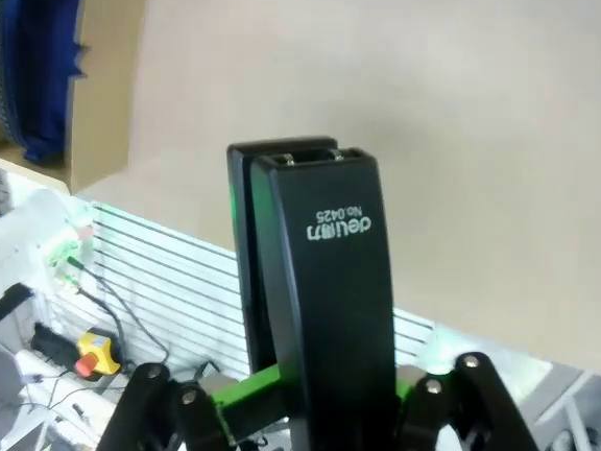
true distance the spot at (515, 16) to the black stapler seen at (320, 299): 0.285 m
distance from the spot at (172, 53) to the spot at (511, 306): 0.408 m
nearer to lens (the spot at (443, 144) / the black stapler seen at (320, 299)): the black stapler seen at (320, 299)
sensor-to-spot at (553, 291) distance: 0.315 m
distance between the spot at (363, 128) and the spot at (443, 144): 0.068 m
